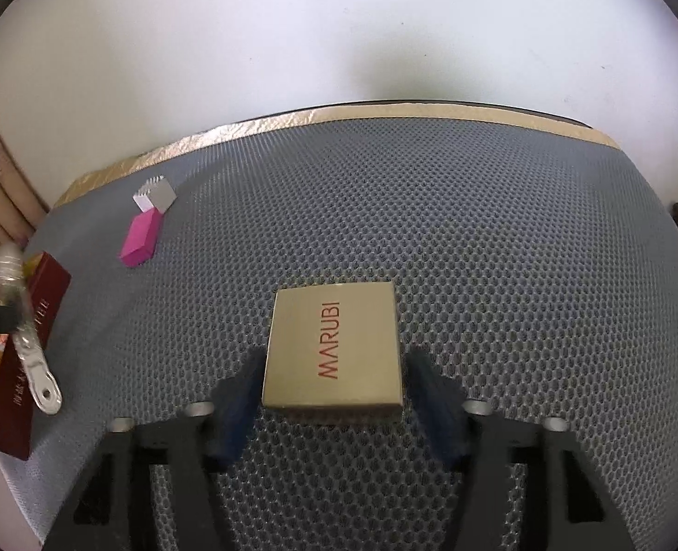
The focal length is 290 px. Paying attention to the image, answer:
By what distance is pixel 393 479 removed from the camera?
93 millimetres

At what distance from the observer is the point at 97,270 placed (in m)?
0.212

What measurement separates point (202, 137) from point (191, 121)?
71 millimetres

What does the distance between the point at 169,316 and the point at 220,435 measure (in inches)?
4.84

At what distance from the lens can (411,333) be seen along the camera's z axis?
5.16 inches

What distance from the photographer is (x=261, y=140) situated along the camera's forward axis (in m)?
0.291

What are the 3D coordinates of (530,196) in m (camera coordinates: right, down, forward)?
(0.144, -0.061, 0.173)

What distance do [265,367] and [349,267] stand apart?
3.04 inches

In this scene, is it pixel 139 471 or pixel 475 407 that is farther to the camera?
pixel 475 407

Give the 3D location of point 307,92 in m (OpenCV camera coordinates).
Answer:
(-0.043, -0.254, 0.334)

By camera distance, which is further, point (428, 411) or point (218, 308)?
point (218, 308)

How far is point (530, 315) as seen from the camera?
0.410 ft

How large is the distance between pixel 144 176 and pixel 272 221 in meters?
0.283

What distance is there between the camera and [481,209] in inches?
6.80

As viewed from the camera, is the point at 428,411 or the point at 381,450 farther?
the point at 381,450

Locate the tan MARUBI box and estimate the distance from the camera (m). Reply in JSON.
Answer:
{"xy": [334, 345], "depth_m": 0.103}

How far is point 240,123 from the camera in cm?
34.3

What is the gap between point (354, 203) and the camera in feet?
0.635
